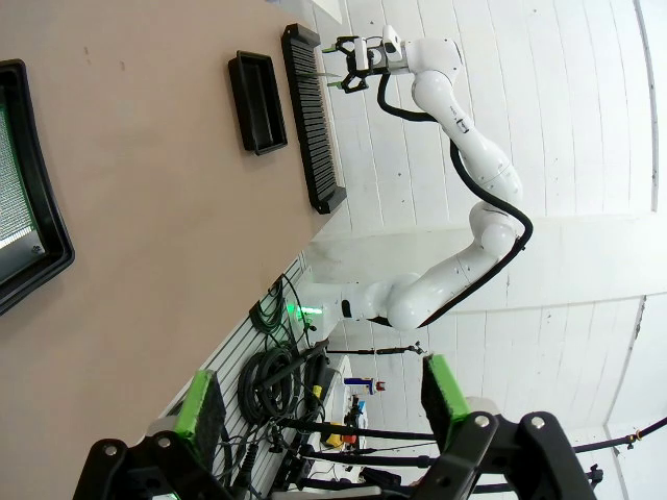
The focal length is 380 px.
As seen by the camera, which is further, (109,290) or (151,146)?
(151,146)

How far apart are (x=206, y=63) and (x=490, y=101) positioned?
172.7 cm

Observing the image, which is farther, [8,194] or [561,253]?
[561,253]

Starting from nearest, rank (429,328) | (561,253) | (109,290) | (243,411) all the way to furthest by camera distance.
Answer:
(109,290) < (243,411) < (561,253) < (429,328)

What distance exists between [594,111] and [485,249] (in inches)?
58.34

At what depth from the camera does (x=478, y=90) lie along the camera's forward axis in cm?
178.9

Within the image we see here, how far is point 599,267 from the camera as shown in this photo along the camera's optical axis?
1.831m

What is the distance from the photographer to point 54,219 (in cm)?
26.1

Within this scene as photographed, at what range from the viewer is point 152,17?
1.296ft

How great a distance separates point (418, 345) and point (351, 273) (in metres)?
0.665

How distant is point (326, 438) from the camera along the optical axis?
1.138 meters

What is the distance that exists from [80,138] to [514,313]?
234.5cm

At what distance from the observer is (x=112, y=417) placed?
32.6cm

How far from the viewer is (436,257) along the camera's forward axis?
2.094 meters

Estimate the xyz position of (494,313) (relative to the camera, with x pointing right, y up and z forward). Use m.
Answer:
(1.009, -0.359, 2.178)

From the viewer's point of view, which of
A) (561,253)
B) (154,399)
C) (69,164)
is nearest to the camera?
(69,164)

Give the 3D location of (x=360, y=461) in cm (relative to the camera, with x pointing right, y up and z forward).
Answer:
(7.9, -58.8, 96.0)

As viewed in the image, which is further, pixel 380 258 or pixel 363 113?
pixel 380 258

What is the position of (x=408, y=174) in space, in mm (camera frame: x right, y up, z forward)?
(424, 451, 2046)

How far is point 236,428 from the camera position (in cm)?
78.8

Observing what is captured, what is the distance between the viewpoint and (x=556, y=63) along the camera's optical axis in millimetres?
1605

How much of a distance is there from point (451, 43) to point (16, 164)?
34.54 inches

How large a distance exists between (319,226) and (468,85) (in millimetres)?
1393
